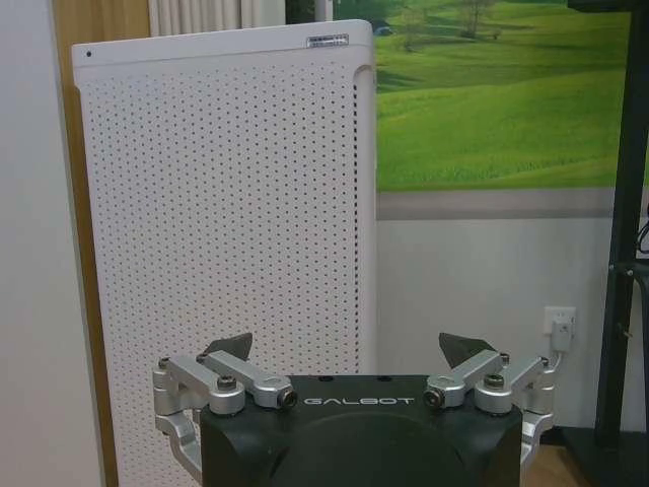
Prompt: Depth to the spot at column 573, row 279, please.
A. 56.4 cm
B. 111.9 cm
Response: B

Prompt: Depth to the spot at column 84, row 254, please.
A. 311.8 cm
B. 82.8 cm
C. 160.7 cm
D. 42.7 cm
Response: B

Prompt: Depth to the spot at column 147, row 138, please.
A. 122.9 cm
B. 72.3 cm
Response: B

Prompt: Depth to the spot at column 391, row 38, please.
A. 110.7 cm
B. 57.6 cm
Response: A

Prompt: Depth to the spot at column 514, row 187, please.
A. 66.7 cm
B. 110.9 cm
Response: B

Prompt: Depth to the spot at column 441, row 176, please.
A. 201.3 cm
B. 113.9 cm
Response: B

